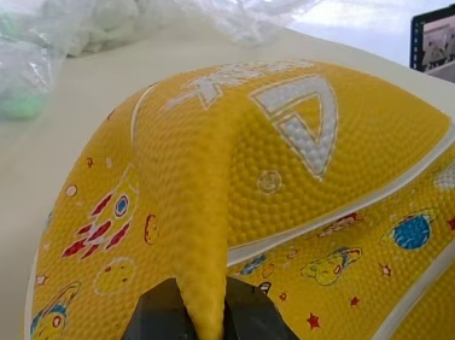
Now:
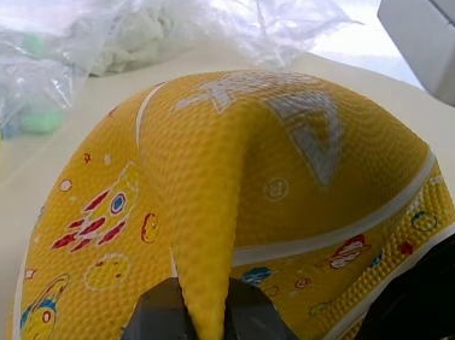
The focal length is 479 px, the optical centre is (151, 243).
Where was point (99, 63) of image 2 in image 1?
[76, 43]
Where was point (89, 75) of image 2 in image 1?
[67, 56]
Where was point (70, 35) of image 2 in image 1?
[45, 15]
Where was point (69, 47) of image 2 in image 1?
[44, 28]
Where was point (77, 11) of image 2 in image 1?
out of view
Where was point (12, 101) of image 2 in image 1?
out of view
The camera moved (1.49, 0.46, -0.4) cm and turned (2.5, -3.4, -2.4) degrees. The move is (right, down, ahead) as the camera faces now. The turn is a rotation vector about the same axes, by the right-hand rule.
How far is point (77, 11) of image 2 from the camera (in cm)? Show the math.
Match in image 1: out of view, so can't triangulate
Estimated depth ≈ 52.3 cm
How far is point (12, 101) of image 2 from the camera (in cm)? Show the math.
Match in image 1: out of view, so can't triangulate
Estimated depth ≈ 38.2 cm
